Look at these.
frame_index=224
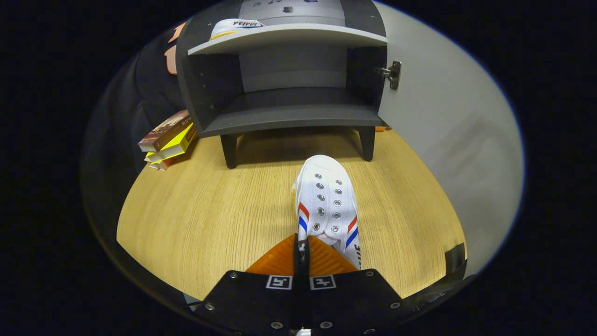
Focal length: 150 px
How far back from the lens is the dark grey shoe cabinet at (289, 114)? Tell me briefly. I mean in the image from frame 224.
Depth: 242 millimetres.
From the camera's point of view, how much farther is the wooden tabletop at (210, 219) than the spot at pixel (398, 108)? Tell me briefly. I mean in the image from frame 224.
Estimated 46 millimetres.
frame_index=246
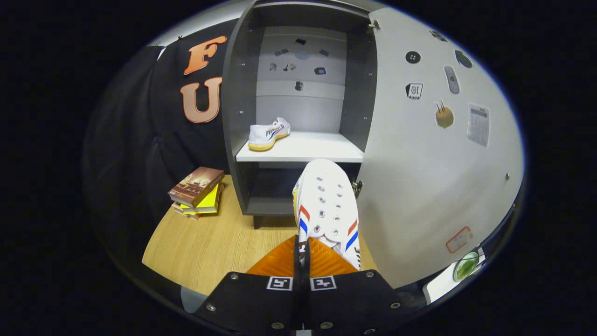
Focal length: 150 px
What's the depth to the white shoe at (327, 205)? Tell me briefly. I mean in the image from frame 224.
Looks like 153 millimetres.
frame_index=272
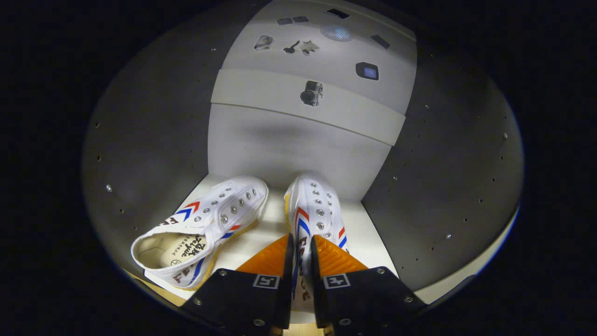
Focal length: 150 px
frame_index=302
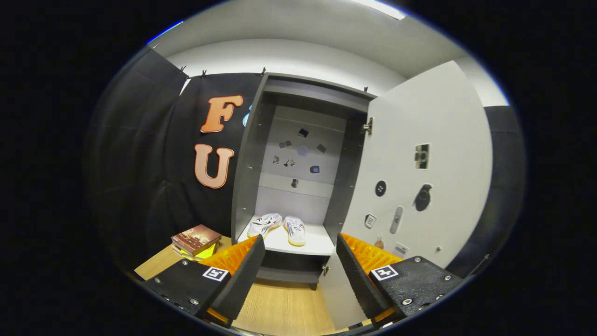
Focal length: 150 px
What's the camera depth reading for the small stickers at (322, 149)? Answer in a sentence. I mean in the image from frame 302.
I'd estimate 710 millimetres.
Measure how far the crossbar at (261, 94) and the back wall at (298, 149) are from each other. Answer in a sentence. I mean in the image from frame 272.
The distance is about 118 millimetres.
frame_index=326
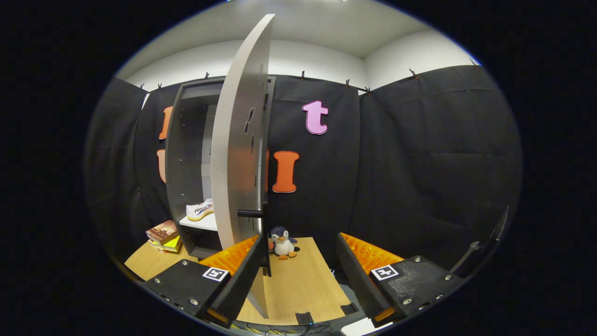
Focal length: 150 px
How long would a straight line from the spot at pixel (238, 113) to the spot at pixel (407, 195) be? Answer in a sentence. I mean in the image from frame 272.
I'd say 297 millimetres.
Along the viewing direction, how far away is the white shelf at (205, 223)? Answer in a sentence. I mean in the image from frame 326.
The camera is 461 millimetres from the white shelf at (205, 223).
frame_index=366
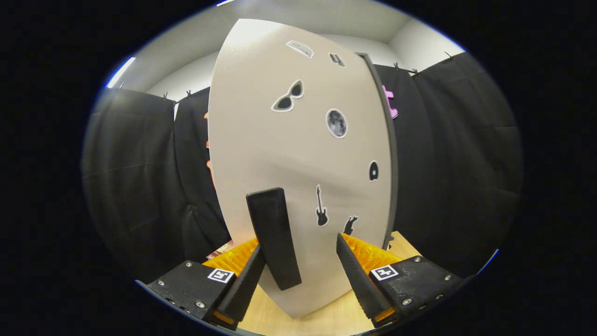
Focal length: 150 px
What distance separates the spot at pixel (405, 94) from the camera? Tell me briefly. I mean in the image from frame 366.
Around 695 millimetres.
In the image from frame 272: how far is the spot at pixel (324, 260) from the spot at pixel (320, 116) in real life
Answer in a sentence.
I'd say 213 millimetres.
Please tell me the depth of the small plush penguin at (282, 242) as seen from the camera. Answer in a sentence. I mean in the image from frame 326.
It's 749 millimetres away.
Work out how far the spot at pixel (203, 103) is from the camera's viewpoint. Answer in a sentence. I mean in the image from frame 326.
That's 548 millimetres.
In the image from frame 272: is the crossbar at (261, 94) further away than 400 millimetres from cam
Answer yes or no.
no
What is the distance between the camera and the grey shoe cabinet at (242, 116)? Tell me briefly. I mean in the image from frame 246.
Roughly 345 millimetres from the viewpoint.
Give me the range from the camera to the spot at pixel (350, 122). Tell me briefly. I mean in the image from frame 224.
Looks like 235 millimetres.
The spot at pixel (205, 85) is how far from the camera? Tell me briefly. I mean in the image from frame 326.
372 millimetres or so.
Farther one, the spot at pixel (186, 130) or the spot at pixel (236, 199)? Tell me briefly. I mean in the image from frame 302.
The spot at pixel (186, 130), I'd say.
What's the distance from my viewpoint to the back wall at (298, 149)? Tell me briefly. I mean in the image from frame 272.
245 millimetres.
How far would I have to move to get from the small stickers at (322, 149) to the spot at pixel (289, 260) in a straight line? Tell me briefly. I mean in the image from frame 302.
approx 615 millimetres
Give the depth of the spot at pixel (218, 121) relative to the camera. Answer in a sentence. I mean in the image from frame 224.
The spot at pixel (218, 121) sits about 245 millimetres away.
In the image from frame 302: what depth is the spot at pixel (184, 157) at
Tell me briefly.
798 millimetres.
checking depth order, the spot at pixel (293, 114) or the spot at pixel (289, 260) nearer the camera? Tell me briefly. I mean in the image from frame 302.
Going with the spot at pixel (289, 260).
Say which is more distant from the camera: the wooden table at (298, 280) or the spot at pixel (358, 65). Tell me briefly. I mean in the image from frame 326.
Farther: the spot at pixel (358, 65)
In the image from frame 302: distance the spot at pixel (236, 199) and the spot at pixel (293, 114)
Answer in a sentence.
It's about 533 millimetres.
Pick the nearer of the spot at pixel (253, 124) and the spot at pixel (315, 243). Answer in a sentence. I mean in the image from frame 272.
It's the spot at pixel (315, 243).
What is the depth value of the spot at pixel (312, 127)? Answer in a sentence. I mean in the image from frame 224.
I'd say 424 millimetres.
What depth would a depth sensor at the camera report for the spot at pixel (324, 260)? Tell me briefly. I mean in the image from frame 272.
93 millimetres from the camera.
